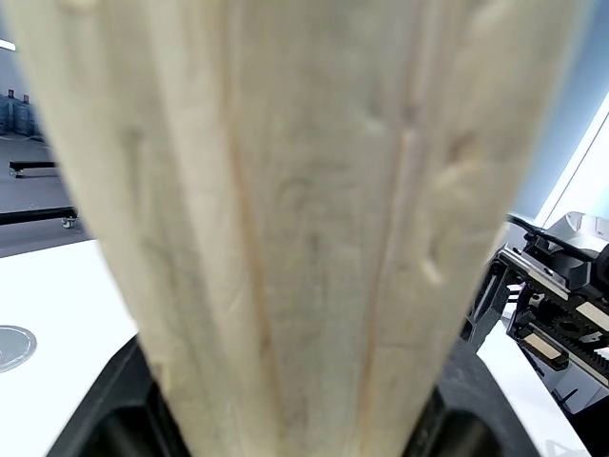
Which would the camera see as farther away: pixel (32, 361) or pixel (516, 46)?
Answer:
pixel (32, 361)
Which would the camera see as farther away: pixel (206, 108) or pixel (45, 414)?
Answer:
pixel (45, 414)
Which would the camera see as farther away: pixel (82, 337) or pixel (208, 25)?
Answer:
pixel (82, 337)
